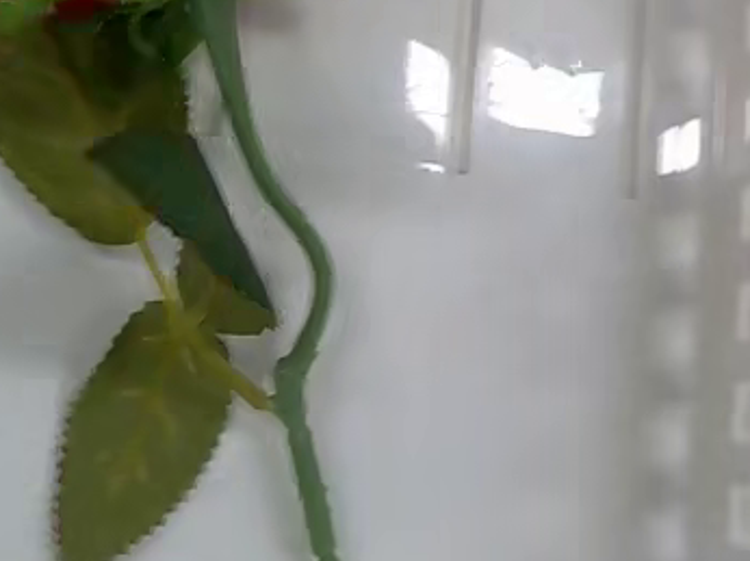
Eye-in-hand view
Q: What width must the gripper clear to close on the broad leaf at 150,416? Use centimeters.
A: Approximately 3 centimeters.
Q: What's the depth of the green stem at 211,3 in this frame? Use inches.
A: Approximately 6 inches.
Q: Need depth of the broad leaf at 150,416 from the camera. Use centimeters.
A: Approximately 18 centimeters.
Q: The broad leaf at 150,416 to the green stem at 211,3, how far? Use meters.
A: Approximately 0.09 meters.
